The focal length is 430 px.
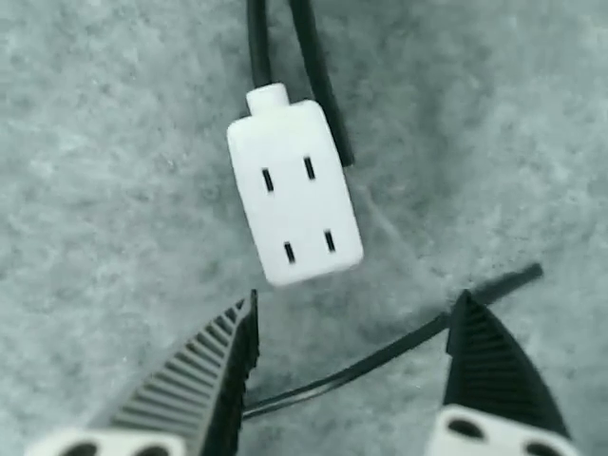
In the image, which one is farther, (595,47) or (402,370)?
(402,370)

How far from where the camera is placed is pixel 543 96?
0.139 metres

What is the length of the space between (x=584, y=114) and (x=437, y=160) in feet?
0.165

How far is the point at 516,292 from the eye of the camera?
15.7 cm

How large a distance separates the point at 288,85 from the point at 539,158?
0.087 m

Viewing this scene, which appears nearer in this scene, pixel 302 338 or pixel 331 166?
pixel 331 166

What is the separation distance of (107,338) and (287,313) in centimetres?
6.4

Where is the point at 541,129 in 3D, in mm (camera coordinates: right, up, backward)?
(79, 32, -142)

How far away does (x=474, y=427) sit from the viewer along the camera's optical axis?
0.238 ft

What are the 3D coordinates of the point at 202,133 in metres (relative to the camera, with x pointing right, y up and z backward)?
(-0.031, 0.030, -0.135)

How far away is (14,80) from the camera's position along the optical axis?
12.7cm

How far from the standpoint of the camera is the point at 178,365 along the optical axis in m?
0.089

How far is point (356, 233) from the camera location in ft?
0.411

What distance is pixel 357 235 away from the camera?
0.125m

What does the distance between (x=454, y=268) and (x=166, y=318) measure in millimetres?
104

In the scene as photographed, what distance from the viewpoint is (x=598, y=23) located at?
5.26 inches

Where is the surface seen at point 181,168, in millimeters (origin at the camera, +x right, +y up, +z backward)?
(-39, 19, -138)

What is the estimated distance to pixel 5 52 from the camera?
0.125 meters

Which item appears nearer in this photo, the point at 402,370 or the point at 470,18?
the point at 470,18

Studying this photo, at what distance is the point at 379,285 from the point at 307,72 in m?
0.076

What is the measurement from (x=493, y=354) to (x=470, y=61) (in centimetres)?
9.0
